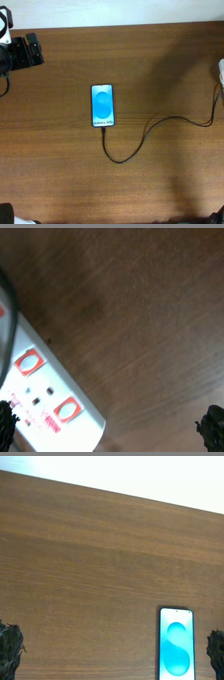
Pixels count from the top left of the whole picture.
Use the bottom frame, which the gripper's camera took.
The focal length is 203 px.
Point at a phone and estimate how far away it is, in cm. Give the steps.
Location: (176, 650)
Endpoints: (158, 643), (193, 643)
Apparent span = 193 - 158 = 35 px
Physical span ≈ 7.5 cm
Distance = focal length · physical span / apparent span = 203 · 7.5 / 35 = 43.5 cm
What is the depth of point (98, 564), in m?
0.440
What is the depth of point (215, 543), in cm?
51.7
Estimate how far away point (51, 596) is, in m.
0.402
